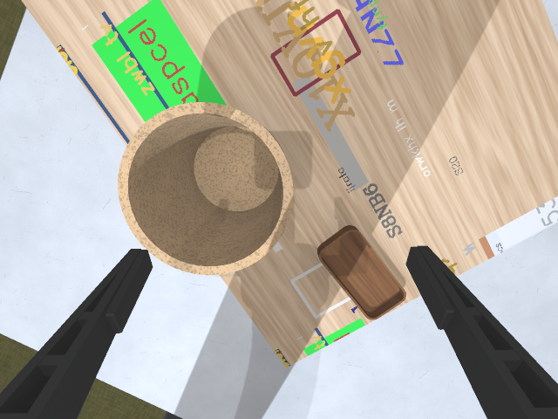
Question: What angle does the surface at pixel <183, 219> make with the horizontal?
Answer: 89°

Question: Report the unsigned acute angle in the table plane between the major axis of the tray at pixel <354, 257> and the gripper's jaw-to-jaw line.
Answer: 52°

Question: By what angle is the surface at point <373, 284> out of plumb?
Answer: 90°

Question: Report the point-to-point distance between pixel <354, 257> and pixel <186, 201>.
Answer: 0.154 m

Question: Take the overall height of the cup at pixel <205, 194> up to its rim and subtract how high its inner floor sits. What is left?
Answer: 0.112 m

